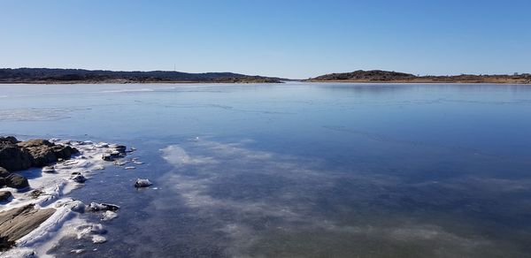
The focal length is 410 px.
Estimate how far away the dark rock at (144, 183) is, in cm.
782.8
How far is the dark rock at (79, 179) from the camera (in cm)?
815.6
